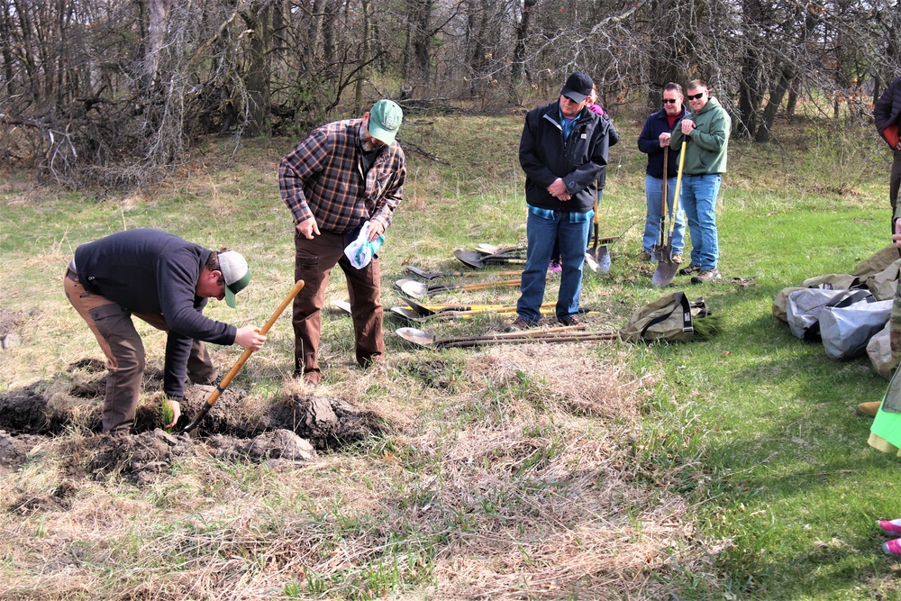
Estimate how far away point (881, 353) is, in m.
4.60
